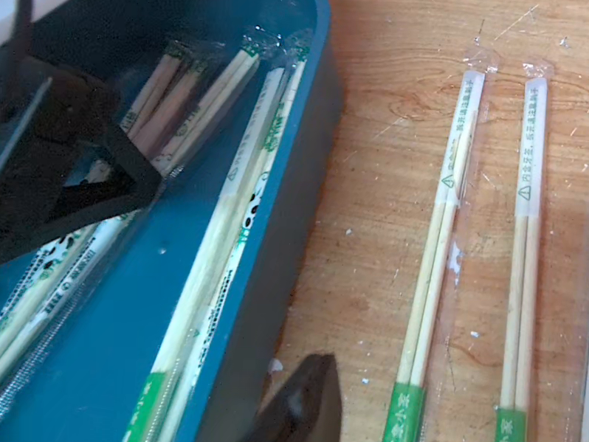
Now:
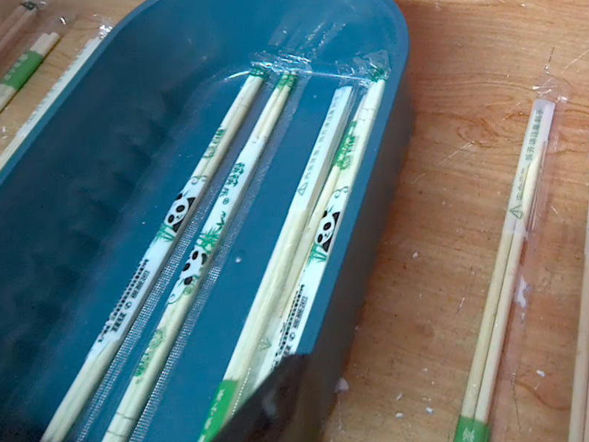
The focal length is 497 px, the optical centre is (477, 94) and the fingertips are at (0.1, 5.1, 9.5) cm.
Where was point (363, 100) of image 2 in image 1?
[291, 81]
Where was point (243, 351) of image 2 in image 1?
[171, 342]
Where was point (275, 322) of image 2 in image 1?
[204, 309]
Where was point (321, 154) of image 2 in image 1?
[252, 137]
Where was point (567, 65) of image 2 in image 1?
[497, 36]
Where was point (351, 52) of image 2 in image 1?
[275, 33]
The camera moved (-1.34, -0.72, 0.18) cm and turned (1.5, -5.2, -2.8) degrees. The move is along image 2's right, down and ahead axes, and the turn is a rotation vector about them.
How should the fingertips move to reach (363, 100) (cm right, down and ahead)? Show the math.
In image 1: (291, 81)
Lens distortion: small
With the camera's turn undone = (291, 81) rotated by (-1.5, 5.2, 2.8) degrees = (341, 86)
Parallax in x = 341 - 363 = -22 px
Pixels from centre = 341 - 477 = -136 px
Depth = (focal length × move right - pixels from centre × move ahead) / parallax = (497 × (-1.34) - (-136) × 0.18) / (-22) = (-665.98 - (-24.48)) / (-22) = -641.5 / (-22) = 29.2 cm
Right of the camera = (x - centre x) × depth / focal length = (363 - 477) × 29.2 / 497 = -6.7 cm
Down from the camera = (y - centre y) × depth / focal length = (100 - 94) × 29.2 / 497 = 0.4 cm
From the fingertips = (right, down, depth) - fingertips = (-6.7, 0.4, 29.2) - (0.1, 5.1, 9.5) = (-6.8, -4.7, 19.7) cm
Would the fingertips close on that exact spot? no
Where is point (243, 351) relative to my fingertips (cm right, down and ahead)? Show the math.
In image 1: (171, 342)
Lens distortion: small
With the camera's turn undone = (171, 342) rotated by (-1.5, 5.2, 2.8) degrees = (215, 332)
Parallax in x = 215 - 243 = -28 px
Pixels from centre = 215 - 477 = -262 px
Depth = (focal length × move right - pixels from centre × move ahead) / parallax = (497 × (-1.34) - (-262) × 0.18) / (-28) = (-665.98 - (-47.16)) / (-28) = -618.82 / (-28) = 22.1 cm
Right of the camera ≈ -10.4 cm
Down from the camera ≈ 10.7 cm
From the fingertips = (right, down, depth) - fingertips = (-10.4, 10.7, 22.1) - (0.1, 5.1, 9.5) = (-10.5, 5.6, 12.6) cm
Would the fingertips close on that exact spot? no
